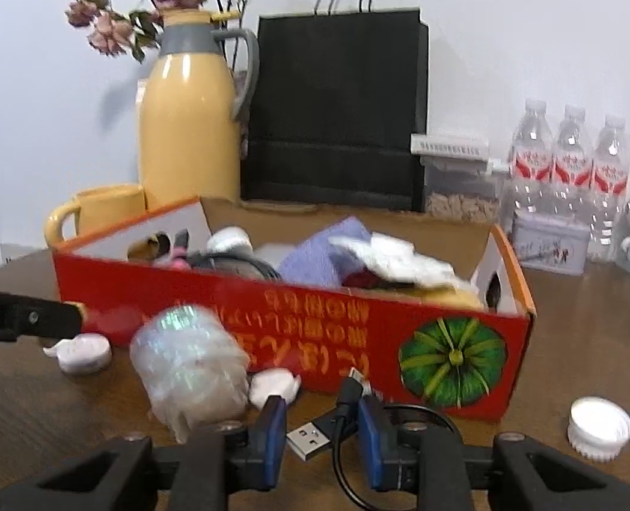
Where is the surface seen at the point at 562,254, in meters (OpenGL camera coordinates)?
(0.320, 0.007, -0.517)

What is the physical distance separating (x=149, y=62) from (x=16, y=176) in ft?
1.932

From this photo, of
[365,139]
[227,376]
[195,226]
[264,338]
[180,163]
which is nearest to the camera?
[227,376]

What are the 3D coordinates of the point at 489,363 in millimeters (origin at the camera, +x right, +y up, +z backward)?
(94, -57, -222)

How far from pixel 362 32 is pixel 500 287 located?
424 millimetres

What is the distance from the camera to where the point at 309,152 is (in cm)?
63.3

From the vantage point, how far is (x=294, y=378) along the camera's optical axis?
0.252m

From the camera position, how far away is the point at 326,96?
1.998ft

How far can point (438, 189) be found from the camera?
571mm

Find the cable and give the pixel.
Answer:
(324, 433)

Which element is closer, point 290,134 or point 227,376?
point 227,376

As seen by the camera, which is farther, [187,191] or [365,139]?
[365,139]

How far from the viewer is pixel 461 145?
0.513 metres

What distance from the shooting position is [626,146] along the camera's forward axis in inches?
20.77

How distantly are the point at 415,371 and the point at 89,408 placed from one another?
0.194 meters

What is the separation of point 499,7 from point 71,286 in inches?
26.70

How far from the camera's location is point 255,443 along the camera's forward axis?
9.5 cm

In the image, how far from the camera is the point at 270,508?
0.571 feet
